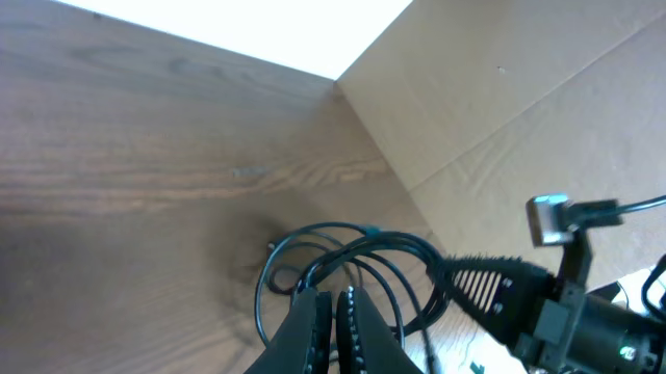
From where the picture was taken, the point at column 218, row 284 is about 40 centimeters away.
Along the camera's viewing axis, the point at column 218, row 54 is 68 centimeters out.
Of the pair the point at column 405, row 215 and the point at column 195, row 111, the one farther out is the point at column 405, row 215.
